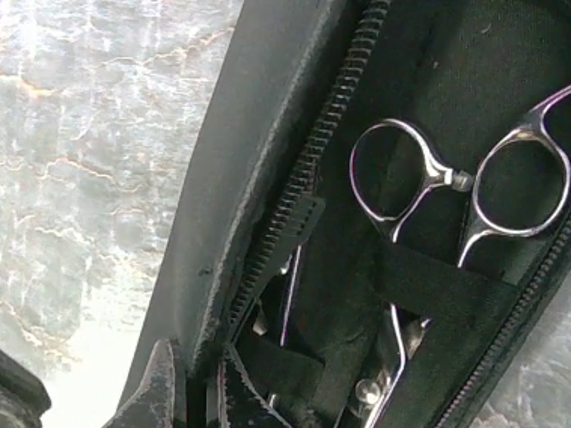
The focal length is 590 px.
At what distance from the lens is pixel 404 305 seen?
0.173 m

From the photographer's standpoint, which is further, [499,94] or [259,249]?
[499,94]

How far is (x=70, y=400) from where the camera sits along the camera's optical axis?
0.266 metres

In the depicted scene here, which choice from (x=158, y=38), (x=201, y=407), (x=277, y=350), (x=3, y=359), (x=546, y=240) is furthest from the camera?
(x=158, y=38)

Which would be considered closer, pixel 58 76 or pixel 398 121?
pixel 398 121

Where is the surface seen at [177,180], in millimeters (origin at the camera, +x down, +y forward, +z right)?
(-13, 233, -43)

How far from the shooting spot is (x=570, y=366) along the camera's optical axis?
0.156 metres

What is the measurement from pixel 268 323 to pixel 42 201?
15.6 cm

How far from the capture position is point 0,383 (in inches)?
5.18

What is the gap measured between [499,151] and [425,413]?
0.247ft

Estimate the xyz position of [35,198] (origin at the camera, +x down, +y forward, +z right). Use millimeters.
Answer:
(-8, 286, -126)

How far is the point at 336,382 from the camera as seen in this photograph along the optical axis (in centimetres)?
18.3

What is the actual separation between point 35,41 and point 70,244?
0.346 feet

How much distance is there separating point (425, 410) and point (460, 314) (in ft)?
0.099

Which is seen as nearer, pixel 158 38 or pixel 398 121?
pixel 398 121

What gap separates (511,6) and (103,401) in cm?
21.4

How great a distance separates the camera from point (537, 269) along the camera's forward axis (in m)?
0.157

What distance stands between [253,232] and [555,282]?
0.277 ft

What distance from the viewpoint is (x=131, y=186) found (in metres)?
0.247

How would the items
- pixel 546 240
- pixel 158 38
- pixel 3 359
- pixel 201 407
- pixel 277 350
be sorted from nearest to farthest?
pixel 201 407 → pixel 3 359 → pixel 546 240 → pixel 277 350 → pixel 158 38

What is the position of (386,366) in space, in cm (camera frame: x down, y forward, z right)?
(4.6, 17.7, 3.0)

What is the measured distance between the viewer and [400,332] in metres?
0.175

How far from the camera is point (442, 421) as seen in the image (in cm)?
16.7
